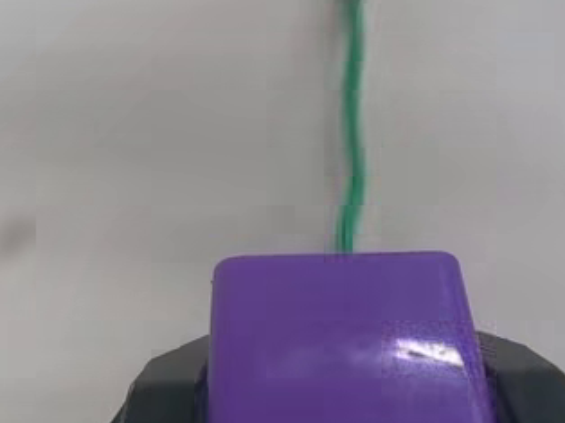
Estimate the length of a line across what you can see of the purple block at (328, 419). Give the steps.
Actual size: about 2.8 cm
Edges: (208, 422), (491, 415)
Size in pixels = sqrt((491 - 208)^2 + (422 - 415)^2) = 283 px
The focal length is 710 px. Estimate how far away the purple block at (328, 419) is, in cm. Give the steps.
Depth = focal length * actual size / size in pixels = 710 * 2.8 / 283 = 7.0 cm
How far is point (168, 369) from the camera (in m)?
0.08
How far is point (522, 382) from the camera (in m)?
0.07
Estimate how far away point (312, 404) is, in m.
0.07
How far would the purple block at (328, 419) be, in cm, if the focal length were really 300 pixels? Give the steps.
Depth = focal length * actual size / size in pixels = 300 * 2.8 / 283 = 3.0 cm
